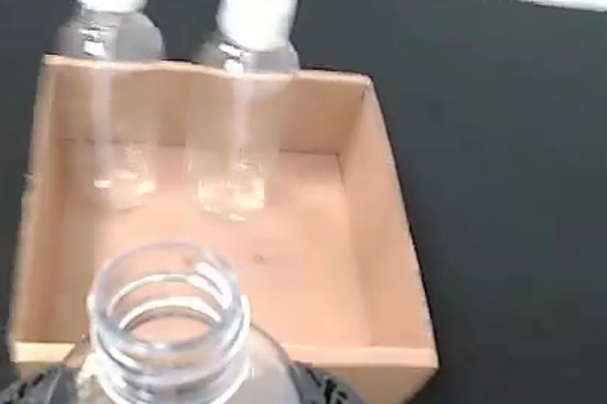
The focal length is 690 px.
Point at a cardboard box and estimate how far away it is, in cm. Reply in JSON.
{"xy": [325, 261], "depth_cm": 32.2}
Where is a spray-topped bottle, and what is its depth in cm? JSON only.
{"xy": [243, 149], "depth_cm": 32.4}
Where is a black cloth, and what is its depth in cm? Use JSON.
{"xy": [544, 125], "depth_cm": 36.6}
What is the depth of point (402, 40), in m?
0.392
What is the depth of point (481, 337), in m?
0.306
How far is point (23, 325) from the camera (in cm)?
24.4
